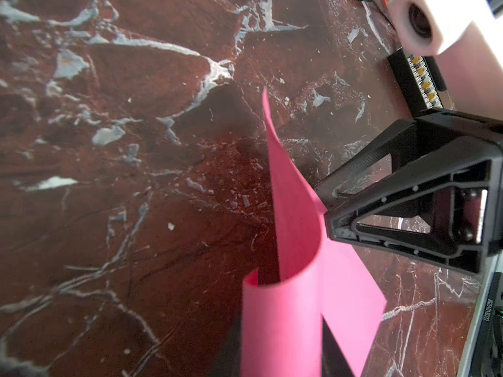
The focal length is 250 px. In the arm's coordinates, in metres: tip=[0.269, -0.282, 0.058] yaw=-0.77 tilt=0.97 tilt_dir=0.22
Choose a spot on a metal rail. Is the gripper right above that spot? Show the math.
Metal rail: at (467, 354)
Going straight down, the gripper lands at: (225, 301)
Error right in the picture ~ 0.318 m
Error up in the picture ~ -0.083 m
Picture right, in the arm's axes = (cos(yaw), sin(yaw)) = (cos(-0.77), sin(-0.77)) = (0.718, -0.696)
Picture up, in the arm's axes = (-sin(yaw), cos(yaw)) = (0.696, 0.718)
Move = error right * picture right + error up * picture up = 0.318 * (0.718, -0.696) + (-0.083) * (0.696, 0.718) = (0.171, -0.281) m
Goal = tip + move = (0.269, -0.282) + (0.171, -0.281) = (0.440, -0.563) m
Distance to move = sqrt(0.171**2 + (-0.281)**2) = 0.329 m
Lined up (within 0.02 m)? 0.329 >= 0.02, so no
